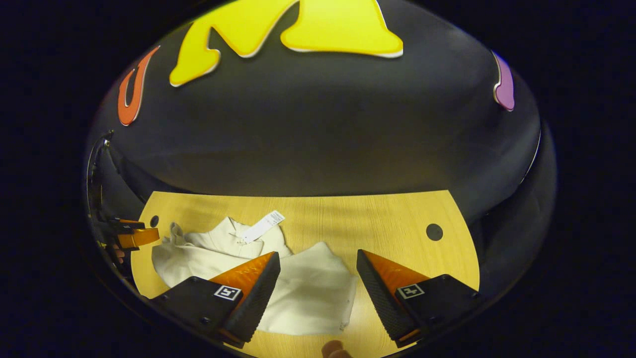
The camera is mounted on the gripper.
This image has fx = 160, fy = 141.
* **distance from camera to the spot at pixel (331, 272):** 25.0 centimeters
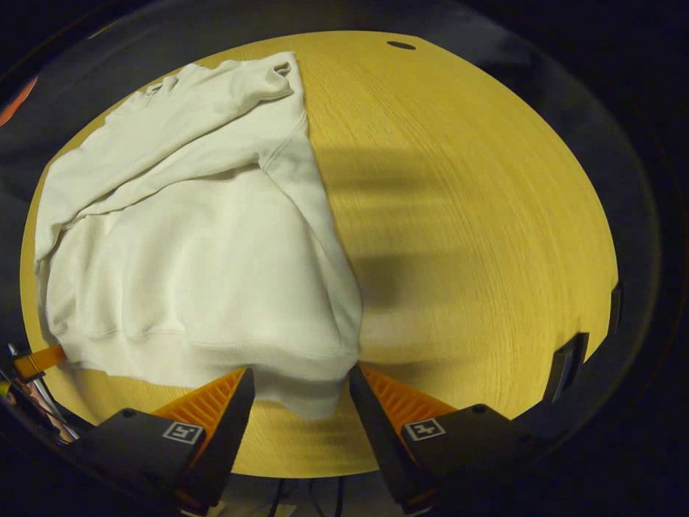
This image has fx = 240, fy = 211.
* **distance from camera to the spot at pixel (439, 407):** 8.3 centimeters
